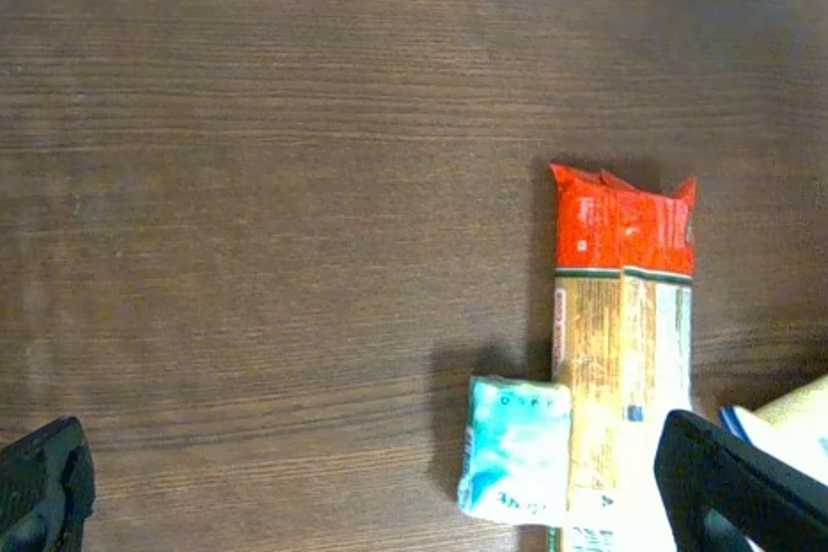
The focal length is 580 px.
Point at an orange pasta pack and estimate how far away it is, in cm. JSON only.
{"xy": [626, 242], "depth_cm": 33.2}
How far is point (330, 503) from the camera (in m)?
0.320
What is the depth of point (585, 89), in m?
0.378
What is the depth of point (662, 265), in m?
0.330
